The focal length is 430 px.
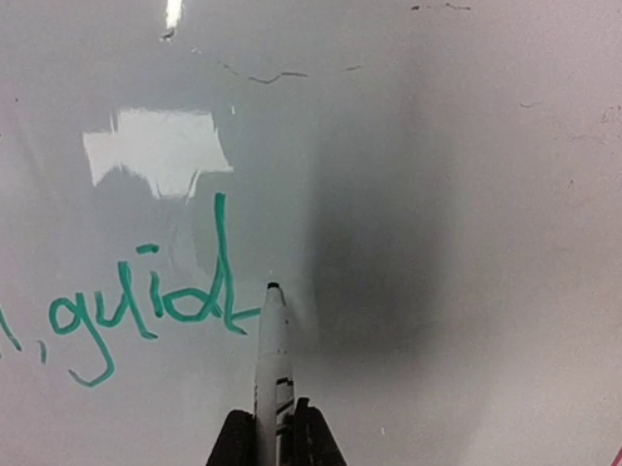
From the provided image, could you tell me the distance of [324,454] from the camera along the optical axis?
0.072 meters

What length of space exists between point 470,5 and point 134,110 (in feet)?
0.347

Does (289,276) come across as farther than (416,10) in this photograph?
Yes

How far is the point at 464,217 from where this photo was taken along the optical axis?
0.446 ft

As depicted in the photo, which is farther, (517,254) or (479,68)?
(517,254)

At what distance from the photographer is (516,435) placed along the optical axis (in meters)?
0.179

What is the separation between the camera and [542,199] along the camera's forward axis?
0.137 metres

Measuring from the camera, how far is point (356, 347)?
0.150m

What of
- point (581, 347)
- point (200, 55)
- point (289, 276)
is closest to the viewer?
point (200, 55)

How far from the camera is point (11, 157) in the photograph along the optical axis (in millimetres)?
116

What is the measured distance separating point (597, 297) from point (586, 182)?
0.053m

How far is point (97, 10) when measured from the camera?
103 mm

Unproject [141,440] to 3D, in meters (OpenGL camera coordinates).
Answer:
(-0.071, -0.090, -0.161)

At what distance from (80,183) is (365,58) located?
9.5cm

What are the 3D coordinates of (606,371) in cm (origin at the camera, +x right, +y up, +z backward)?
(14.6, -6.9, -17.3)

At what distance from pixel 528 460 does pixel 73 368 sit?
0.223 metres

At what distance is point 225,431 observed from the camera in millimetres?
78

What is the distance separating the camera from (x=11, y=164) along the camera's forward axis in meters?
0.116

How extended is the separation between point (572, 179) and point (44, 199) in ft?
0.593

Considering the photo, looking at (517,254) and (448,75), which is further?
(517,254)

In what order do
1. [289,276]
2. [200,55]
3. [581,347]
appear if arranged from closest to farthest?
[200,55], [289,276], [581,347]

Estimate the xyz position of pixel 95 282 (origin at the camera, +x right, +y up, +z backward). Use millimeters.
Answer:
(-72, -17, -133)

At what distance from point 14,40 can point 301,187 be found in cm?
10.3
